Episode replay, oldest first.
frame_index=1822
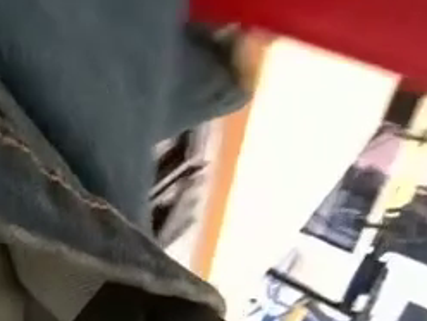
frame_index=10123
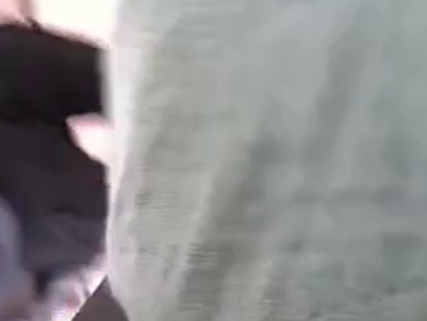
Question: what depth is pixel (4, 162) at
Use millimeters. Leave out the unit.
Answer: 668

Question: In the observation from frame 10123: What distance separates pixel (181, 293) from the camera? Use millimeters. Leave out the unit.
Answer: 76

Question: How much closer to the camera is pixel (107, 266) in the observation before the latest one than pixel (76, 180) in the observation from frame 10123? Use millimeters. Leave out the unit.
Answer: 651

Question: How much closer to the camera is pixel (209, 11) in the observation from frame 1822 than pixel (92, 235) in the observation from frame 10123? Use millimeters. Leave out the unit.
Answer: 525

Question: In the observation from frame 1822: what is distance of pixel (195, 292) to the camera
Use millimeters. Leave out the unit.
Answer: 93

